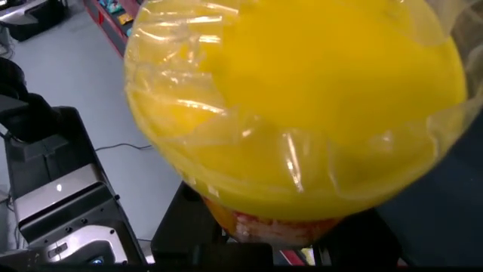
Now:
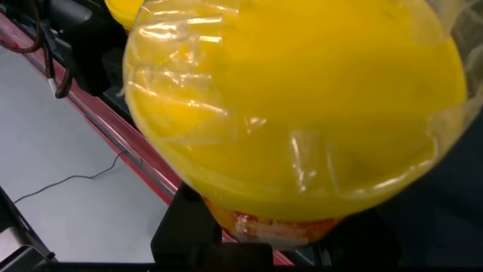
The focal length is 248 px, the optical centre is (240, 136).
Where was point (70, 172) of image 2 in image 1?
[123, 139]
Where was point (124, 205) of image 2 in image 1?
[163, 179]
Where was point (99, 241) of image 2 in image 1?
[136, 207]
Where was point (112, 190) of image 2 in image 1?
[155, 164]
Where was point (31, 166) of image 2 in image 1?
[92, 127]
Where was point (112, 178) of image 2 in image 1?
[158, 153]
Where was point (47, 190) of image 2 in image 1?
[101, 150]
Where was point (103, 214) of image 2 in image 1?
[143, 183]
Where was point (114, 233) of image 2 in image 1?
[150, 203]
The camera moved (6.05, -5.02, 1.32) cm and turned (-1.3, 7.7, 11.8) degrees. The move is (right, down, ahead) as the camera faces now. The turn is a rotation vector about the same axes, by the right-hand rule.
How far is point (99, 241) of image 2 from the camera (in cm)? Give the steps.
Match in image 1: (136, 207)
Lens distortion: small
Without the rotation = (136, 207) rotated by (1.3, -7.7, -11.8) degrees = (113, 230)
Disparity in x = 113 - 99 = 14 px
Pixels from centre = 113 - 240 = -127 px
Depth = (focal length * move right - pixels from centre * move ahead) / disparity = (248 * 6.05 - (-127) * 1.32) / 14 = (1500.4 - (-167.64)) / 14 = 1668.04 / 14 = 119.1 cm
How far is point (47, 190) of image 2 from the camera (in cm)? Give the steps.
Match in image 1: (101, 150)
Lens distortion: small
Without the rotation = (101, 150) rotated by (1.3, -7.7, -11.8) degrees = (60, 180)
Disparity in x = 60 - 47 = 13 px
Pixels from centre = 60 - 240 = -180 px
Depth = (focal length * move right - pixels from centre * move ahead) / disparity = (248 * 6.05 - (-180) * 1.32) / 13 = (1500.4 - (-237.6)) / 13 = 1738 / 13 = 133.7 cm
